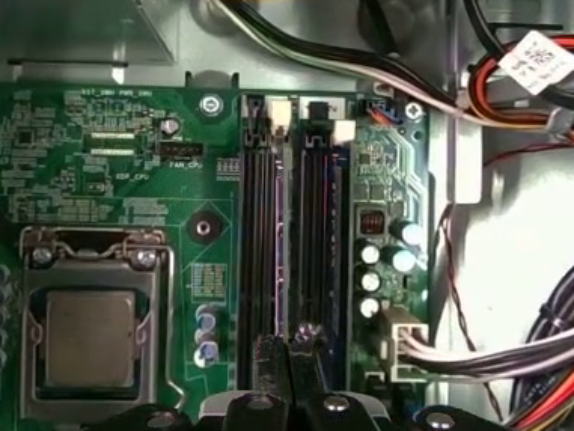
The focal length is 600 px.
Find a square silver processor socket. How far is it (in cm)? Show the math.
Location: (89, 326)
Edges: (90, 291), (90, 388)
Size in the image = 388 - 291 = 97 px
True size: about 3.3 cm
Distance from the camera = focal length * true size / size in the image = 600 * 3.3 / 97 = 20.4 cm
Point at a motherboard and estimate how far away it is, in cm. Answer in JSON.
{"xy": [12, 262], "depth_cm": 20.8}
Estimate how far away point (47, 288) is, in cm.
20.4
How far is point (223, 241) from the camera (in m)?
0.213
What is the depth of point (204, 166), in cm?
21.3
